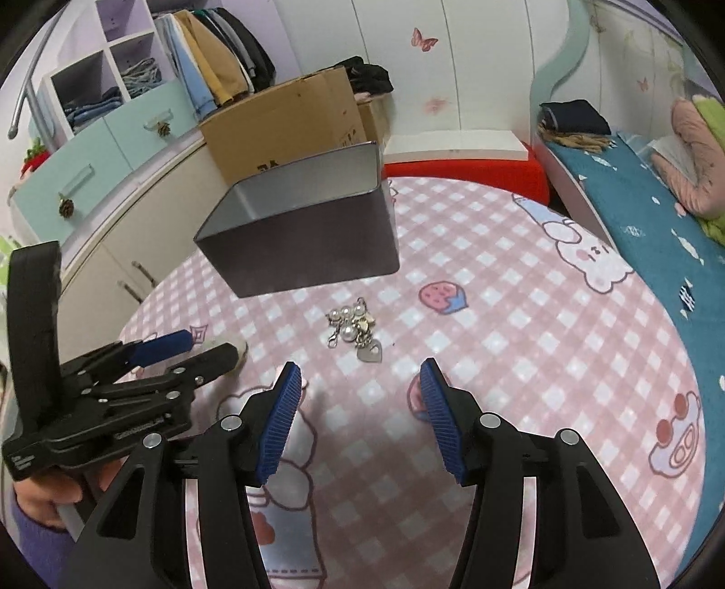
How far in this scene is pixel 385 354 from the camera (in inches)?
6.46

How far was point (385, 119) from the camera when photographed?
46.96 inches

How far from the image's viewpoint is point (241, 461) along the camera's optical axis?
0.064 m

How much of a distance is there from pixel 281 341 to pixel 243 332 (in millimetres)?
39

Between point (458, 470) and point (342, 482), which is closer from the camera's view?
point (458, 470)

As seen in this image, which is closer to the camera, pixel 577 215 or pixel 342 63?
pixel 577 215

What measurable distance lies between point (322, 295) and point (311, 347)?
0.044m

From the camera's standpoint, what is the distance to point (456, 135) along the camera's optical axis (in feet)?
3.689

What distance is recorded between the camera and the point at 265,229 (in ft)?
0.571

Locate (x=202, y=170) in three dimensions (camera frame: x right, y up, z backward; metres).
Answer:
(-0.538, 0.456, -0.791)

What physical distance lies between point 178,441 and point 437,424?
89 millimetres

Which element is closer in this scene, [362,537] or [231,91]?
[362,537]

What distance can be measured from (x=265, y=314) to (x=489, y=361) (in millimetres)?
163

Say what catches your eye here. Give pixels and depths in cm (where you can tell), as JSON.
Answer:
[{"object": "teal cover", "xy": [657, 217]}, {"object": "tin", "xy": [308, 240], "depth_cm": 18.1}, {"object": "red bench", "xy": [467, 172], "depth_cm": 101.8}]

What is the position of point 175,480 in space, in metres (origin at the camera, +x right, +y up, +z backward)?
(-0.053, -0.052, -0.056)

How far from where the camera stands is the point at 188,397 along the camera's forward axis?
0.396ft

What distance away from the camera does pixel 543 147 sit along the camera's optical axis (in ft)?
3.063

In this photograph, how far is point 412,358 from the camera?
0.158 m
